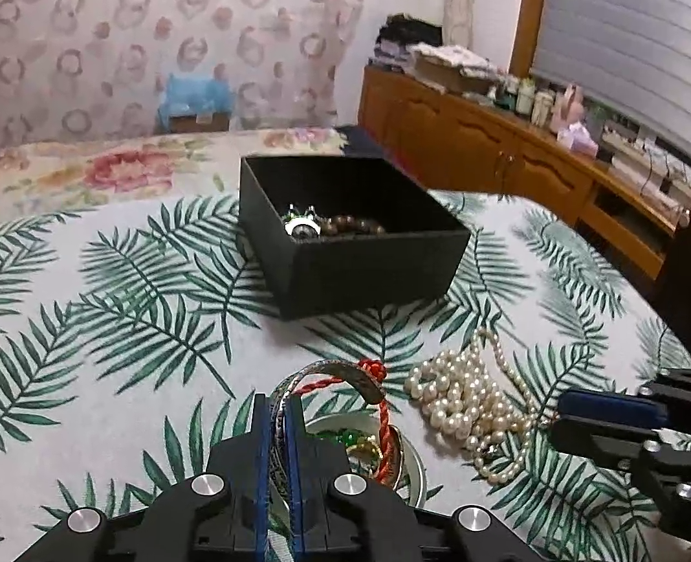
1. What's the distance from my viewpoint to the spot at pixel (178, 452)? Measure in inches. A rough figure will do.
Somewhere near 6 inches.
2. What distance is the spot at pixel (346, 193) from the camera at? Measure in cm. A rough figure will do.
Maybe 34 centimeters.
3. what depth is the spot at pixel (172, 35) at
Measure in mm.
1572 millimeters or so.
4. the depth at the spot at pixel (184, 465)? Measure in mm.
It's 152 millimeters away.
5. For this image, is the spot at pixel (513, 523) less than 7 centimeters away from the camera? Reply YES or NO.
NO
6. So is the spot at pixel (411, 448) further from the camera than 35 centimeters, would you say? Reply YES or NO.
NO
